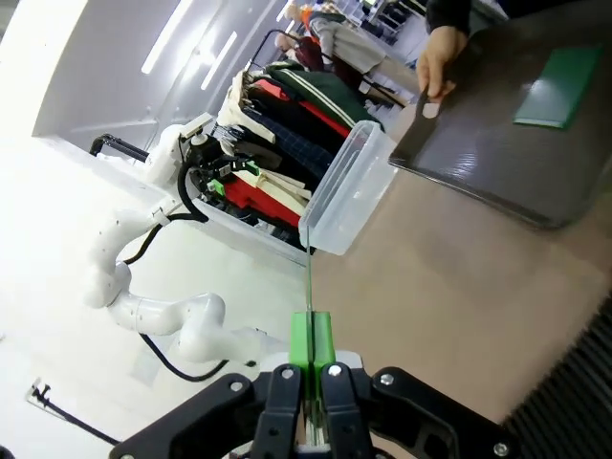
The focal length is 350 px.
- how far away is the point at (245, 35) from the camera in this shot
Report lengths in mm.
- About 5154 mm.
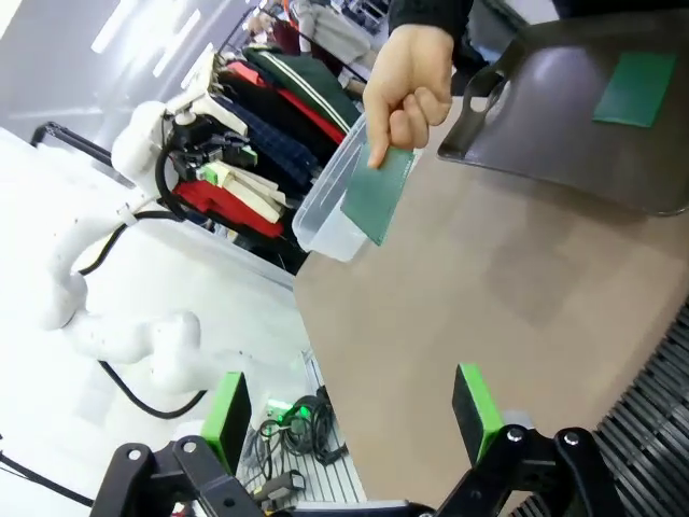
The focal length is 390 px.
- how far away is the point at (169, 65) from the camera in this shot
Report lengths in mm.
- About 4450 mm.
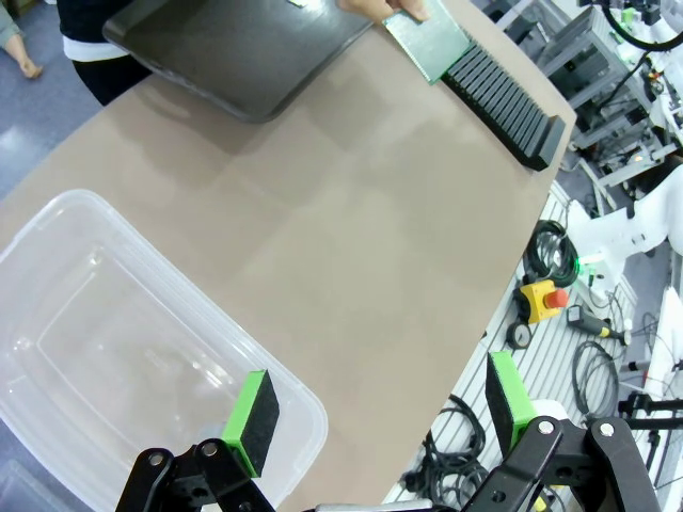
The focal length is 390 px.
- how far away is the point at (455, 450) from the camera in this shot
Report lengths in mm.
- About 629 mm.
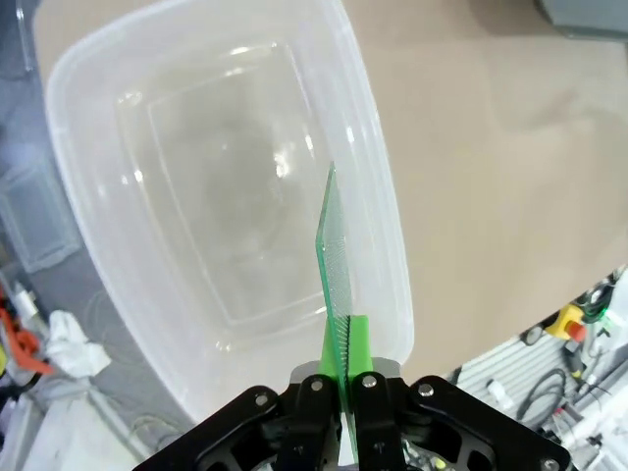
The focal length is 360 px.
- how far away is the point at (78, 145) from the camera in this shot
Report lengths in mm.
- About 273 mm.
